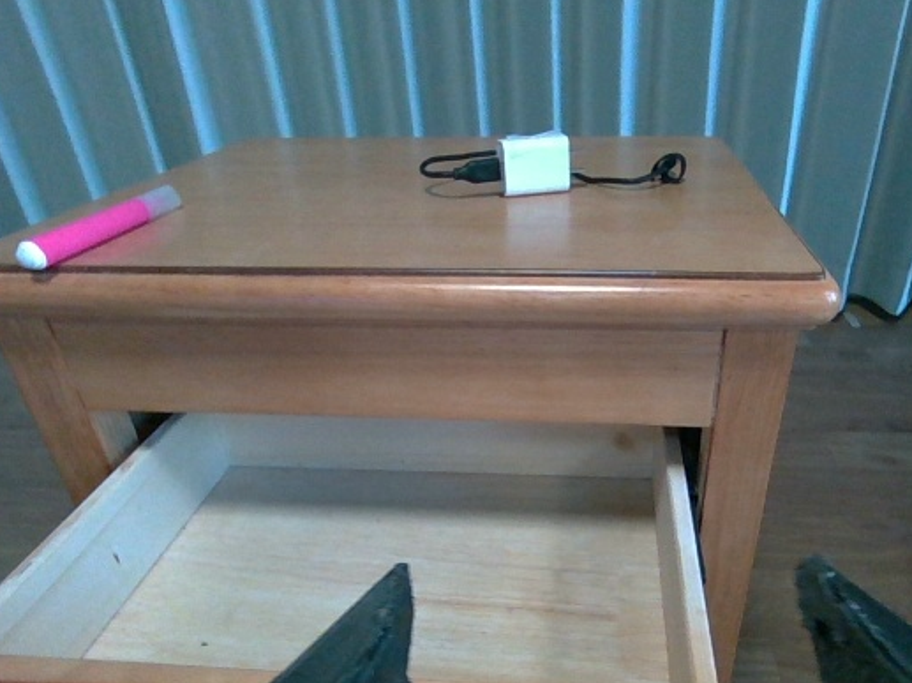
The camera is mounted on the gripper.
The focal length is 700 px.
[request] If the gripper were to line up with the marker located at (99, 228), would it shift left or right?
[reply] Left, I think.
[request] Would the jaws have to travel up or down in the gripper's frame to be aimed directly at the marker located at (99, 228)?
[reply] Go down.
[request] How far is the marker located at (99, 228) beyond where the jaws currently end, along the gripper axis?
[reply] About 33.1 cm.
